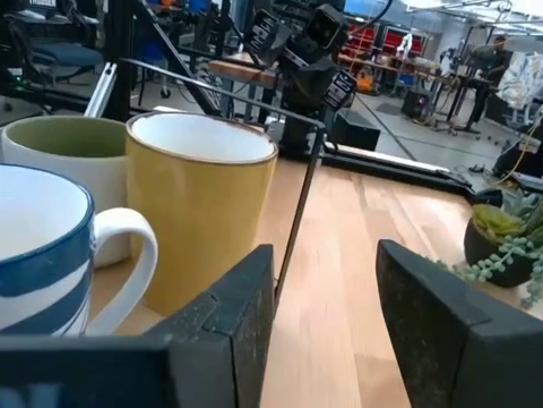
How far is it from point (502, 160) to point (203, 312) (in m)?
4.452

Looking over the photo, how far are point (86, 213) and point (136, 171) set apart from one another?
72 mm

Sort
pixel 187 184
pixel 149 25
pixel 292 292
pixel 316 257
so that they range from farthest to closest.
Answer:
pixel 149 25 → pixel 316 257 → pixel 292 292 → pixel 187 184

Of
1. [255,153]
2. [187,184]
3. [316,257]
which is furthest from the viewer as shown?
[316,257]

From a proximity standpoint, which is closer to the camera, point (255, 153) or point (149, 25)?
point (255, 153)

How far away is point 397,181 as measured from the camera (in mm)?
756

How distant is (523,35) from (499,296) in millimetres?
4917

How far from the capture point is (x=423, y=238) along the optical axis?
536 millimetres

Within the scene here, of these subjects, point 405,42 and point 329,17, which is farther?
point 405,42

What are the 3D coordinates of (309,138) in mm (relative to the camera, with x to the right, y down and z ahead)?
(79, -135, 759)

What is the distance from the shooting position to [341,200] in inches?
24.22

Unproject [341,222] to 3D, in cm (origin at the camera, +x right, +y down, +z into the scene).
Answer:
(10.3, 2.8, 53.9)

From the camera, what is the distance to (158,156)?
20.3 centimetres

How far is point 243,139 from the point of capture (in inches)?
10.48

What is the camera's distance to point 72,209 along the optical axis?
0.159m

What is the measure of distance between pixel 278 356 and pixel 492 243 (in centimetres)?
30.8

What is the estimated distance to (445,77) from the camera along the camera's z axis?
15.195 ft

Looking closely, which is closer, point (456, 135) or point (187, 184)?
point (187, 184)

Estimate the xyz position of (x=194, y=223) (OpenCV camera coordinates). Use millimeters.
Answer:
(-47, 12, 225)

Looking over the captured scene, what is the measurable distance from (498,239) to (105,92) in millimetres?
688

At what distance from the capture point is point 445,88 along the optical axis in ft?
15.335

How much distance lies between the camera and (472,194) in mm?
719

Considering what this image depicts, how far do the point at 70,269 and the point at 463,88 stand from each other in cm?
530.2
